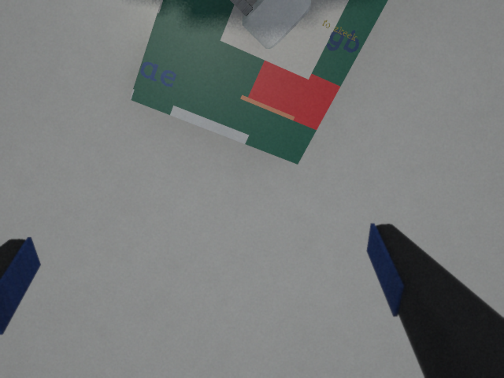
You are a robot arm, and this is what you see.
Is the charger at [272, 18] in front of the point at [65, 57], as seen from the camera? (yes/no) yes
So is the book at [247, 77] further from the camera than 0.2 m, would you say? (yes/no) yes
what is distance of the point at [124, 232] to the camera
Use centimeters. 38.9 cm, roughly.
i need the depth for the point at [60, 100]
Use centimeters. Roughly 32.7 cm from the viewpoint.
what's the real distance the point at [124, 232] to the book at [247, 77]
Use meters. Roughly 0.178 m.
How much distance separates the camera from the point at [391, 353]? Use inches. Somewhere near 19.1 in.
